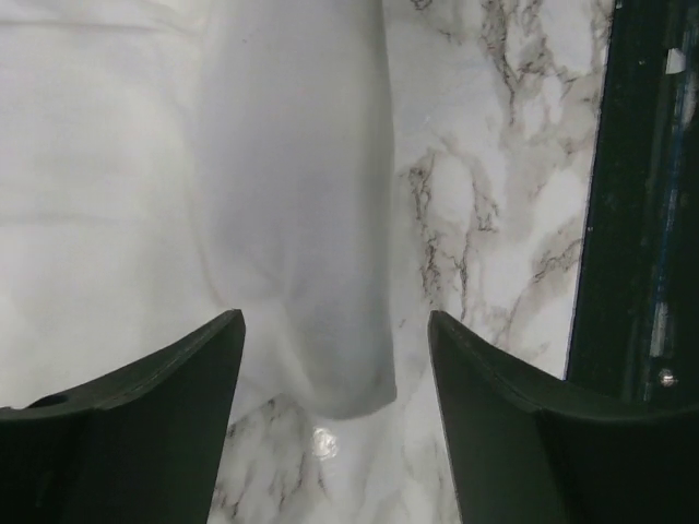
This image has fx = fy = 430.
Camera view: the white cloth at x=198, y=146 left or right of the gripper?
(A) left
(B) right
A

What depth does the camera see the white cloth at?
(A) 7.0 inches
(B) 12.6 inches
A

